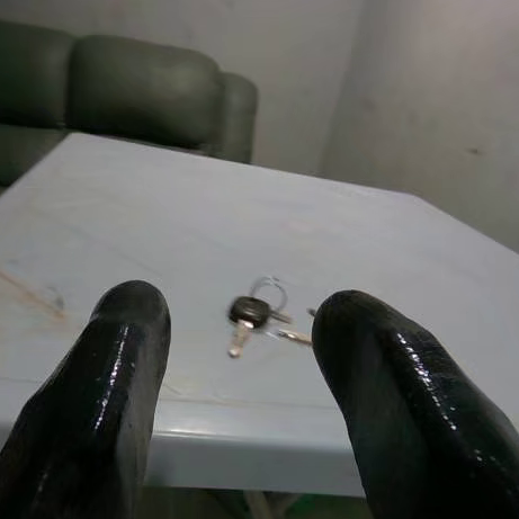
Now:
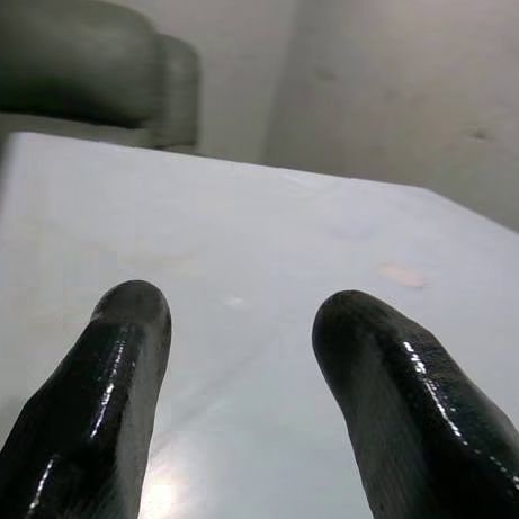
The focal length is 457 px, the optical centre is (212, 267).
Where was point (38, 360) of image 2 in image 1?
[14, 219]
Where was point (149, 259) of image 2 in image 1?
[111, 199]
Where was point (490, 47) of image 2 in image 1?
[489, 74]
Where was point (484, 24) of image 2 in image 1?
[486, 54]
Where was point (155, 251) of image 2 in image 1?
[119, 196]
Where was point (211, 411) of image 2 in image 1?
[88, 248]
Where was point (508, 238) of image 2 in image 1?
[468, 234]
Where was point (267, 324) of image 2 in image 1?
[160, 231]
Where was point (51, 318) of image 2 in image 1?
[31, 209]
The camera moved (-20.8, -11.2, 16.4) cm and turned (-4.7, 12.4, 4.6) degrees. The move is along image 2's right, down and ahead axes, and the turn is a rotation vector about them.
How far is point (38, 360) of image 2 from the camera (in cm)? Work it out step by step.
Same point in image 1: (14, 219)
Lens distortion: small
With the camera's turn undone = (14, 219) rotated by (4.7, -12.4, -4.6) degrees = (-127, 194)
Disparity in y = 194 - 360 = -166 px
Pixels from centre = 194 - 267 = -73 px
Depth = (focal length * move down - pixels from centre * move ahead) / disparity = (457 * (-11.2) - (-73) * 16.4) / (-166) = (-5118.4 - (-1197.2)) / (-166) = -3921.2 / (-166) = 23.6 cm
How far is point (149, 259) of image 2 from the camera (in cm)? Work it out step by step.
Same point in image 1: (111, 199)
Lens distortion: small
With the camera's turn undone = (111, 199) rotated by (4.7, -12.4, -4.6) degrees = (-10, 166)
Disparity in x = -10 - 149 = -159 px
Pixels from centre = -10 - 212 = -222 px
Depth = (focal length * move right - pixels from centre * move ahead) / disparity = (457 * (-20.8) - (-222) * 16.4) / (-159) = (-9505.6 - (-3640.8)) / (-159) = -5864.8 / (-159) = 36.9 cm
